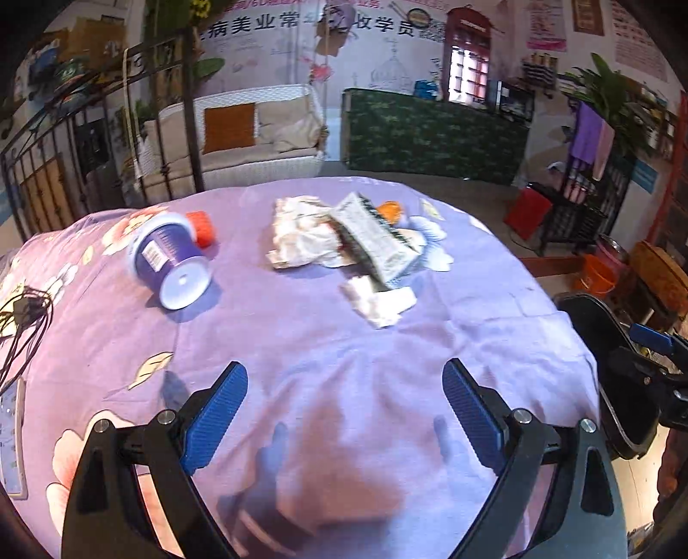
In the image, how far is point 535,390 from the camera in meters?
0.161

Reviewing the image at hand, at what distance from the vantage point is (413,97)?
67.61 inches

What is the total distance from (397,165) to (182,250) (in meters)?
2.243

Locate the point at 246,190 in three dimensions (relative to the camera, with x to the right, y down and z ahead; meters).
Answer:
(-0.166, -0.167, 0.402)

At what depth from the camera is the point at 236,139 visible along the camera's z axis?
1.429 m

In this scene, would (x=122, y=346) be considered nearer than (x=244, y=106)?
Yes

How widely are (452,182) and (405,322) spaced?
229.9 centimetres

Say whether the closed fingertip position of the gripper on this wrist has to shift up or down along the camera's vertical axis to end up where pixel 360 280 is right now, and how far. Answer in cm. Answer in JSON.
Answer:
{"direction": "up", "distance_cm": 4.5}

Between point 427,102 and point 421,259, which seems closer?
point 421,259

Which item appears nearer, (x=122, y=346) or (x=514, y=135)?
(x=122, y=346)

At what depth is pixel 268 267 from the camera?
28.7 cm

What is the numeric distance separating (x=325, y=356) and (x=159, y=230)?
19.7 centimetres

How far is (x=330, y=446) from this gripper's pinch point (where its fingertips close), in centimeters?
5.9

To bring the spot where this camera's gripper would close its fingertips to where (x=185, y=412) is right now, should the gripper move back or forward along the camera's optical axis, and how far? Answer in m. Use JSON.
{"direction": "back", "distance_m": 0.062}

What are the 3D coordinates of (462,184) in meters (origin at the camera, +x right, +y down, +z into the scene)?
(1.061, -0.957, 2.092)

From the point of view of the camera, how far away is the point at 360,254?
275mm

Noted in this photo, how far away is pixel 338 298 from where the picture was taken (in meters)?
0.262

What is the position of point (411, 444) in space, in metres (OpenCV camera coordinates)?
(0.040, 0.092, 0.134)

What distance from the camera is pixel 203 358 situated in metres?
0.186

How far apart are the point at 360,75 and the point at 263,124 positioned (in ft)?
3.917

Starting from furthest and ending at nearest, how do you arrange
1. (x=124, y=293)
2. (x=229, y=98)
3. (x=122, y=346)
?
(x=229, y=98) → (x=124, y=293) → (x=122, y=346)

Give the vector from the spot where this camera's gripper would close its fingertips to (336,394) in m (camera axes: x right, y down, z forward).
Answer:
(-0.006, 0.037, 0.040)

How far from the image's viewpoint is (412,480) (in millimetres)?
114

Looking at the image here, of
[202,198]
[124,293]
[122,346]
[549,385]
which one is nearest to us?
[549,385]

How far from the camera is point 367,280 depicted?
0.877 feet

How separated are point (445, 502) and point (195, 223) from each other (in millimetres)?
363

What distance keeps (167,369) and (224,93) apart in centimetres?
188.5
